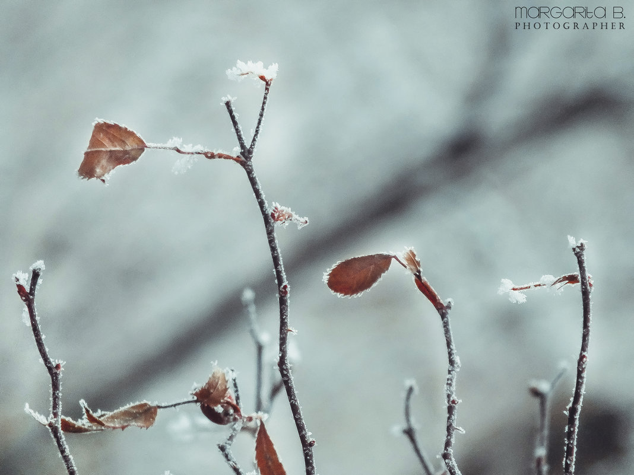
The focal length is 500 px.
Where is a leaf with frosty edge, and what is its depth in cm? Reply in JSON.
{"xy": [112, 418], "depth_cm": 13.7}
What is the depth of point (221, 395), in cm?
14.0
